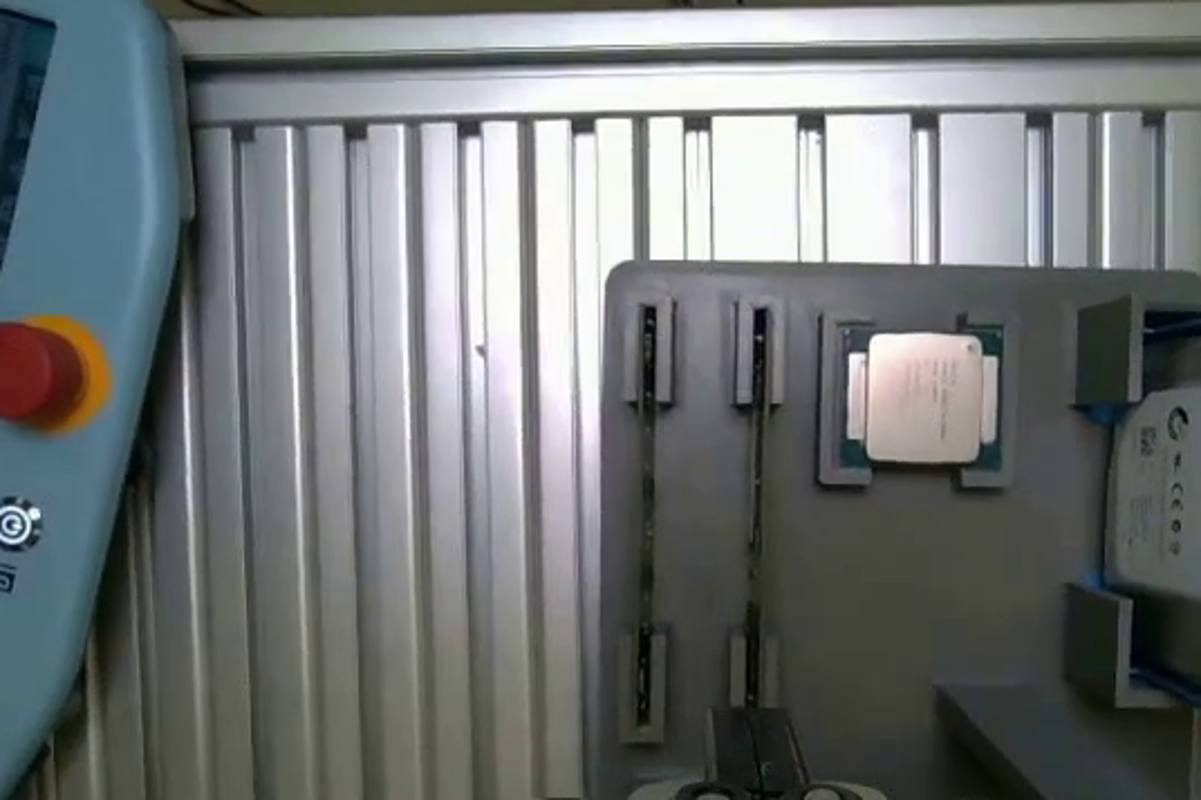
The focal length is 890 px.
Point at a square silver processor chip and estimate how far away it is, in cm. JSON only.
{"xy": [922, 375], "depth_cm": 28.7}
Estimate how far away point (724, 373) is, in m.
0.301
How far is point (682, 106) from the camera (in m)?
0.307
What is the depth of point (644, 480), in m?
0.303
